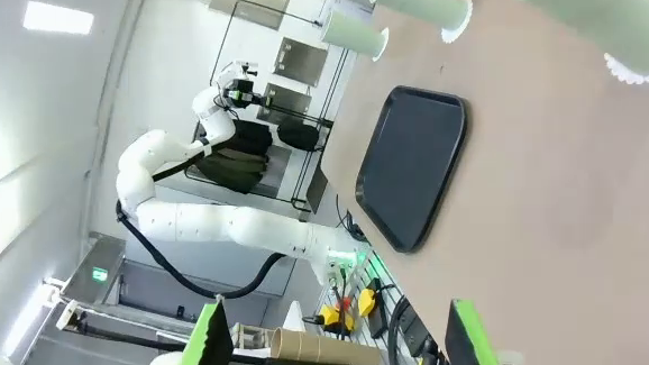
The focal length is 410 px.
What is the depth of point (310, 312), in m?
3.919
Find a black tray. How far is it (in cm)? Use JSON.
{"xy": [417, 142], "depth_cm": 70.8}
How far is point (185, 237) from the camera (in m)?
1.052
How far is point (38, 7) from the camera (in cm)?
229.9
